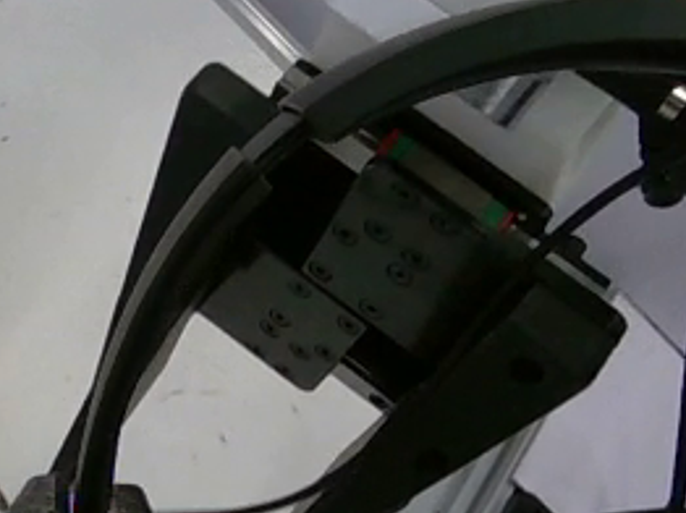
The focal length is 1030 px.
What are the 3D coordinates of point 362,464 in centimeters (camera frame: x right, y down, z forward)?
(0.4, 4.7, 23.4)

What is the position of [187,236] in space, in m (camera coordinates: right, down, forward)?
(-0.018, -0.002, 0.120)

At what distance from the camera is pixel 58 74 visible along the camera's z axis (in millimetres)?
573

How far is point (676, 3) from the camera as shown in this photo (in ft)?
0.396

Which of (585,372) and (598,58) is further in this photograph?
(585,372)

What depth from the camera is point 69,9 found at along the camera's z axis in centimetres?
59.8

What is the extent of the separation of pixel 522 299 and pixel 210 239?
0.104m

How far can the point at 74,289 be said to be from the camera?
52.0cm

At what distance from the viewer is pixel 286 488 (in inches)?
21.45

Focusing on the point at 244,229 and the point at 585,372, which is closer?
the point at 585,372

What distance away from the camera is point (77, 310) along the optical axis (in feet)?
1.690

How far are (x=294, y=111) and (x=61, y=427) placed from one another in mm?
394

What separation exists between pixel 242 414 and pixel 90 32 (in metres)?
0.240

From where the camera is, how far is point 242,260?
263mm

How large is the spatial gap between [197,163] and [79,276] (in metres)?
0.323

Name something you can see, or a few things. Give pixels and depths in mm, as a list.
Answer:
- thin headband [462,48]: 120 mm

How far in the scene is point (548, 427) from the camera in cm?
67.8

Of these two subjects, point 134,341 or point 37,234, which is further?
point 37,234
